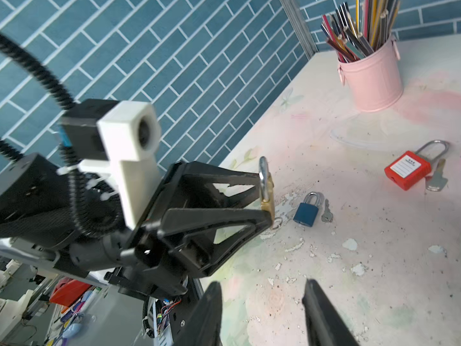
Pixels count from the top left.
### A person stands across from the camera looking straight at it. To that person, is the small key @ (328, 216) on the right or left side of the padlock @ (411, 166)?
right

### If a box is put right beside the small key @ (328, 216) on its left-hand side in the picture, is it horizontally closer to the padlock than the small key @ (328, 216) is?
no

